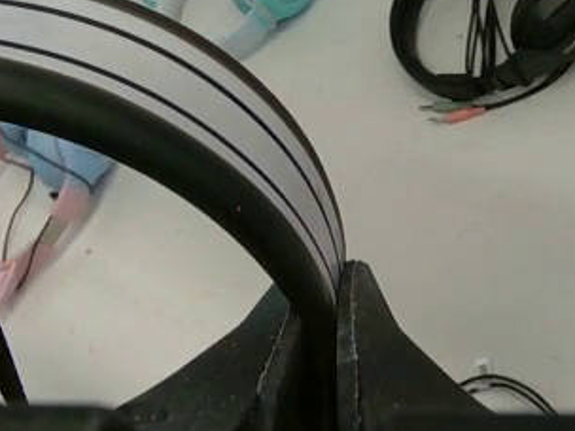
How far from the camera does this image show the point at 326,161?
0.655m

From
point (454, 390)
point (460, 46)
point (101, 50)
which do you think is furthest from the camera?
point (460, 46)

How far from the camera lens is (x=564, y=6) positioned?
0.528 m

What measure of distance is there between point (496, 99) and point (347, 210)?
6.10 inches

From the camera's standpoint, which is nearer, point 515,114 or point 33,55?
point 33,55

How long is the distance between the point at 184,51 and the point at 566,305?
0.448m

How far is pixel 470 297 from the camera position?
1.756 ft

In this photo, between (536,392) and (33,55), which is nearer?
(33,55)

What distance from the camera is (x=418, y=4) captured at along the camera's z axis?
2.178 ft

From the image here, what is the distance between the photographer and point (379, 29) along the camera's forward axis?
0.695m

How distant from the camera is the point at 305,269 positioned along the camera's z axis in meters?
0.111

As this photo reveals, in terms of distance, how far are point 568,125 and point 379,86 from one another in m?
0.179

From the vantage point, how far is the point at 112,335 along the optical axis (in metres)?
0.684

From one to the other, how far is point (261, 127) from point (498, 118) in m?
0.510

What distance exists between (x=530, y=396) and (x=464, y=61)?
293mm

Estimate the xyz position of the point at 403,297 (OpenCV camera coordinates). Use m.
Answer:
(0.089, 0.062, 0.559)

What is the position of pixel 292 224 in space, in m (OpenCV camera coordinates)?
(0.001, 0.001, 0.110)

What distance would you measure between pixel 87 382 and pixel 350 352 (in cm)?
61.9

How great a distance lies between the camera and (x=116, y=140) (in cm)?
9.5

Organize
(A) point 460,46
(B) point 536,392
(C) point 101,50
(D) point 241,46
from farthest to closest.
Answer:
(D) point 241,46, (A) point 460,46, (B) point 536,392, (C) point 101,50

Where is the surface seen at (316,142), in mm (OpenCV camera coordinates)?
(28, -66, 670)

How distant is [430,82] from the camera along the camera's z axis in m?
0.607
